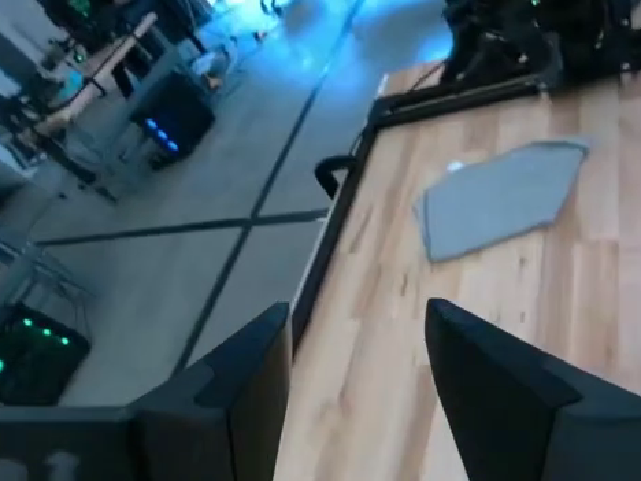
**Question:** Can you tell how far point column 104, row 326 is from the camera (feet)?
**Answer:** 8.7

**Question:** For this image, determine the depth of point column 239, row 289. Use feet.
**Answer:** 7.2

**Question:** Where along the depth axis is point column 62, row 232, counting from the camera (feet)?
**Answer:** 13.1

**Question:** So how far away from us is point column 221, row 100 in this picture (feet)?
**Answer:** 12.8

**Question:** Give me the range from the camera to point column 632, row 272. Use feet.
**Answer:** 1.6

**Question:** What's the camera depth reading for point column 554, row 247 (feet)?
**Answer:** 1.8

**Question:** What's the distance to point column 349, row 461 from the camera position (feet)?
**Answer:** 1.7

